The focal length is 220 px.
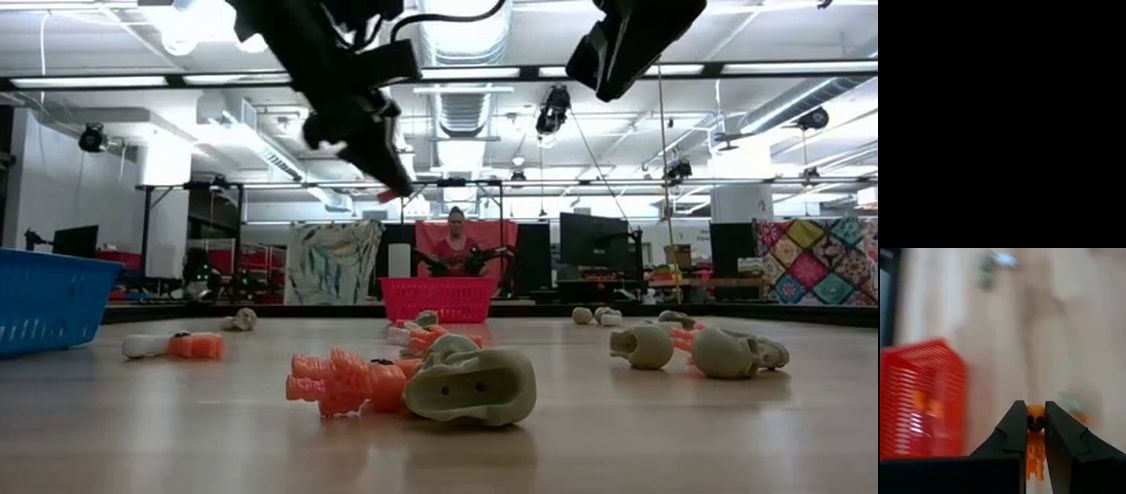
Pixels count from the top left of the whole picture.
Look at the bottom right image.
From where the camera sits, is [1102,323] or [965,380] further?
[965,380]

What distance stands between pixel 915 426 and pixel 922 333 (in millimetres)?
142

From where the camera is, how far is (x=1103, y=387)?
0.221 m

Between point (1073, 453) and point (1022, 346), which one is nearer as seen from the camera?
point (1073, 453)

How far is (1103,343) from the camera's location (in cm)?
23.1

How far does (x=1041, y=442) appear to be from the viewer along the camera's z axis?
0.100 m

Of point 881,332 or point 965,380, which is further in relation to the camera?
point 881,332

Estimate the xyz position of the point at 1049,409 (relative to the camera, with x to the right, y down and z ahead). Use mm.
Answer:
(20, 17, 95)

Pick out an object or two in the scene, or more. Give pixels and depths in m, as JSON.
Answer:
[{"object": "tiny orange trinket", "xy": [1034, 419], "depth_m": 0.097}, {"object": "red basket", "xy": [917, 401], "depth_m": 0.311}]

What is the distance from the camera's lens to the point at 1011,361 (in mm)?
275

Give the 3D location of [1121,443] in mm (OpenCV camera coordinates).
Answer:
(113, 69, 203)

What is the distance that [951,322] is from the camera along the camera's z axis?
334 mm

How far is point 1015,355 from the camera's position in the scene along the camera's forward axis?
0.901 feet

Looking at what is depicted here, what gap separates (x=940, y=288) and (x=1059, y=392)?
0.255 metres

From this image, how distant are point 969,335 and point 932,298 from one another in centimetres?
10.5

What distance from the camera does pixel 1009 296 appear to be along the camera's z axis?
0.298 meters

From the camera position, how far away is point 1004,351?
283 mm

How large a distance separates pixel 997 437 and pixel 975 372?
0.230 m
